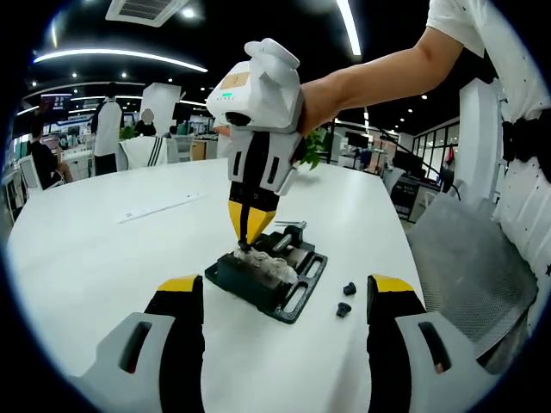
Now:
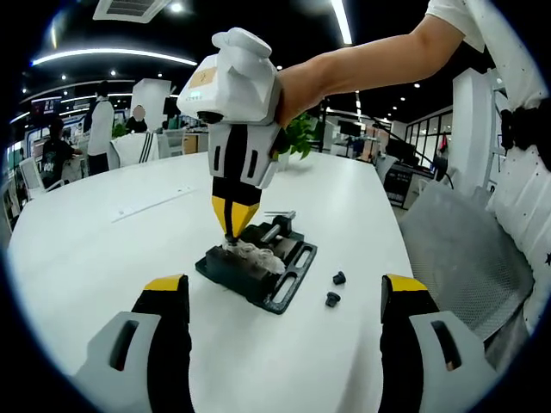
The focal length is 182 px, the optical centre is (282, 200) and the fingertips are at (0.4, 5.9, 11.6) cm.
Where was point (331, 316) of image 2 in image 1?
[342, 326]
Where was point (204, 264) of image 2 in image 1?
[214, 271]
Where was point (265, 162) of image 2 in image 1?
[286, 168]
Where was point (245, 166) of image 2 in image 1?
[266, 172]
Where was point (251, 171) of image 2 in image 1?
[272, 177]
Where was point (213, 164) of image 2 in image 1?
[233, 169]
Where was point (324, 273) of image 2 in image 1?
[334, 283]
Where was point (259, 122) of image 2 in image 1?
[283, 129]
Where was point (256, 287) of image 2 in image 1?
[267, 296]
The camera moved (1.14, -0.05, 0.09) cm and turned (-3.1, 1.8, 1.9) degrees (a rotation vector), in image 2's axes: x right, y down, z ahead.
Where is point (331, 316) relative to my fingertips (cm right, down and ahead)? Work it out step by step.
Same point in image 1: (342, 326)
Lens distortion: too large to triangulate
Depth by eye ≈ 18.7 cm
Right of the camera ≈ 6.1 cm
Down from the camera ≈ 14.4 cm
Offset = (right, down, depth) − fingertips = (6.1, 14.4, 18.7) − (0.4, 5.9, 11.6) = (5.7, 8.5, 7.1) cm
If I closed now, would that point be between the fingertips? no
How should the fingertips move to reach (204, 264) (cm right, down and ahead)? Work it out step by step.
Same point in image 1: (214, 271)
Lens distortion: too large to triangulate
Depth by eye ≈ 23.7 cm
Right of the camera ≈ -11.4 cm
Down from the camera ≈ 9.3 cm
Offset = (right, down, depth) − fingertips = (-11.4, 9.3, 23.7) − (0.4, 5.9, 11.6) = (-11.8, 3.4, 12.1) cm
If I closed now, would that point be between the fingertips? no
